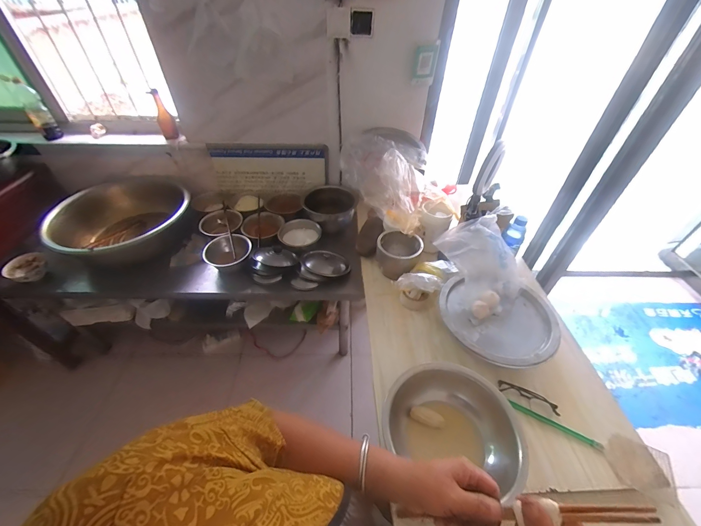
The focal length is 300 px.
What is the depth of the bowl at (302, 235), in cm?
129.5
